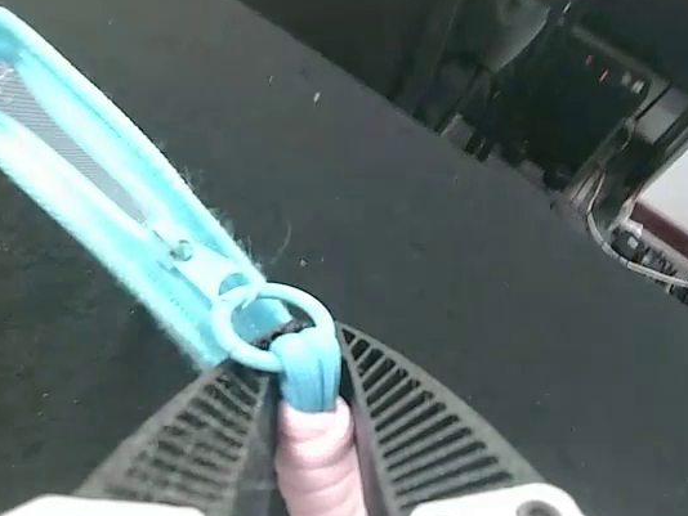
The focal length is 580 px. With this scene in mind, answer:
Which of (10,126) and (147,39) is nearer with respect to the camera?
(10,126)

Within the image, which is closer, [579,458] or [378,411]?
[378,411]

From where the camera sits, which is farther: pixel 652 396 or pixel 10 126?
pixel 652 396

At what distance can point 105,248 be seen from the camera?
151mm

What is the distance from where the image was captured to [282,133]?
1.406 feet

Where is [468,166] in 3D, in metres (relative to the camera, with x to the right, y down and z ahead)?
(0.099, -0.073, 0.459)

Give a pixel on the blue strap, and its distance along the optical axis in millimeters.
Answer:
(307, 376), 111 millimeters

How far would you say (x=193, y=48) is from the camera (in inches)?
17.91

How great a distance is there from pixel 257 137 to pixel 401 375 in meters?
0.34

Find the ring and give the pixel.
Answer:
(271, 321)

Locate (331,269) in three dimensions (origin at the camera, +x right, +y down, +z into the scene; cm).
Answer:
(-0.8, 0.7, 37.1)

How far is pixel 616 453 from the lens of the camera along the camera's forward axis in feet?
1.15

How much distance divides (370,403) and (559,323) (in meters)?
0.33

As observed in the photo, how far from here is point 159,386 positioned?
0.30 meters

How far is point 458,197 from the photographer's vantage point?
0.44 m

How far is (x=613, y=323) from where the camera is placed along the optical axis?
40.6 cm

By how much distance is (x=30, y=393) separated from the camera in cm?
28.7

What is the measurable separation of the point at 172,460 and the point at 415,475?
0.04 meters

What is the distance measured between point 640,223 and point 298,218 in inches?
58.72
